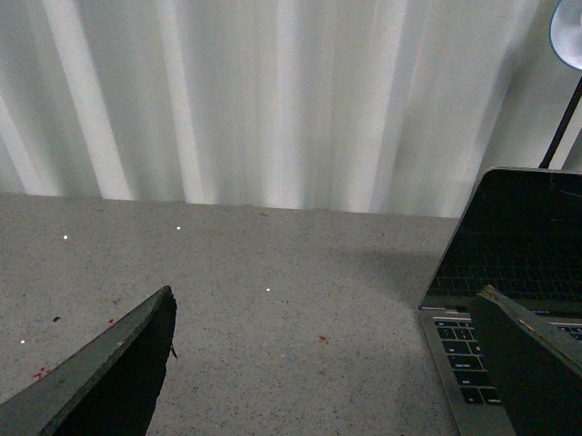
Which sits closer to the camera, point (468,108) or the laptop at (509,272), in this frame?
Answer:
the laptop at (509,272)
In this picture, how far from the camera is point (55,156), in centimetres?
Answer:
63.7 centimetres
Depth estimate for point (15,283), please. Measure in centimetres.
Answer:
46.1 centimetres
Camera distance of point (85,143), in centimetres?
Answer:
60.6 centimetres
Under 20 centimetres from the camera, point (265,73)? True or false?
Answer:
false
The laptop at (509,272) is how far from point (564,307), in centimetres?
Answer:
10.0 centimetres
